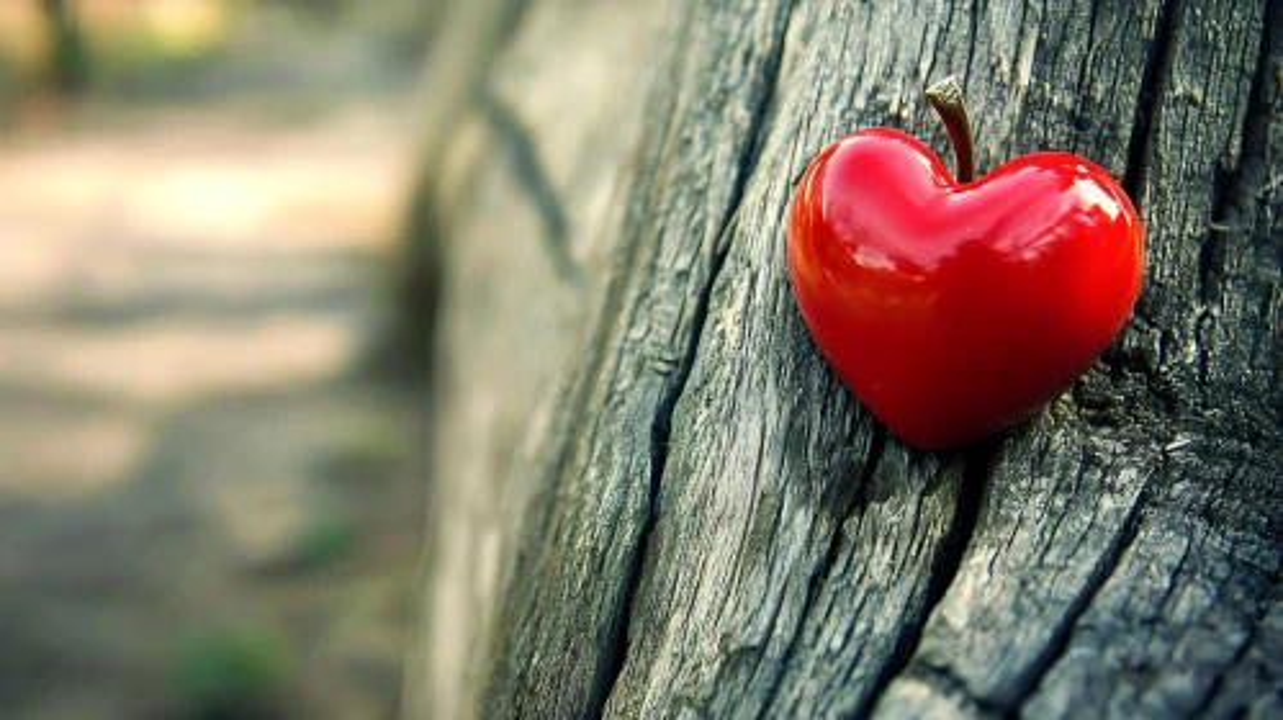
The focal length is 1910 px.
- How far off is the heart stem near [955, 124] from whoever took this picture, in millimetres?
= 226
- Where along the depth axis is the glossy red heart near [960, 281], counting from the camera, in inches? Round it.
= 8
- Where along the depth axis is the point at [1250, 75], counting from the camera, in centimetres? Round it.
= 24
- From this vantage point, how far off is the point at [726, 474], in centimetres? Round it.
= 23
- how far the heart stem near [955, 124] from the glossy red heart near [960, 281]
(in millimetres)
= 22
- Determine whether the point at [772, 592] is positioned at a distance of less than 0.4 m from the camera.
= Yes
